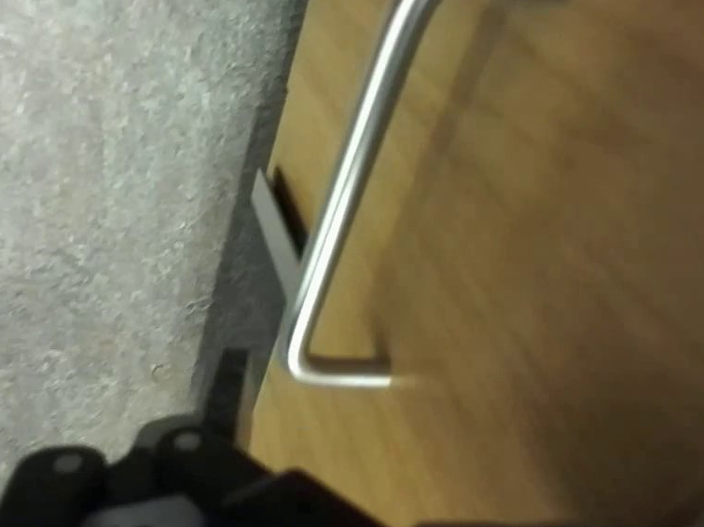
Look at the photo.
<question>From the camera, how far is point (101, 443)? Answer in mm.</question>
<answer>Approximately 1271 millimeters.</answer>
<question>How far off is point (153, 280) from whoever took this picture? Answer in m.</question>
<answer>Roughly 1.078 meters from the viewpoint.</answer>
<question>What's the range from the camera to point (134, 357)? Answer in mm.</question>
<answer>It's 1162 millimeters away.</answer>
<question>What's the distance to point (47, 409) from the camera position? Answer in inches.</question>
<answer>Looks like 46.3 inches.</answer>
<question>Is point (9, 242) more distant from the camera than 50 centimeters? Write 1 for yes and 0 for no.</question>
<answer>1</answer>
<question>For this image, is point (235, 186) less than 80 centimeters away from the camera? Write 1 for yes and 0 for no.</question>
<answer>0</answer>
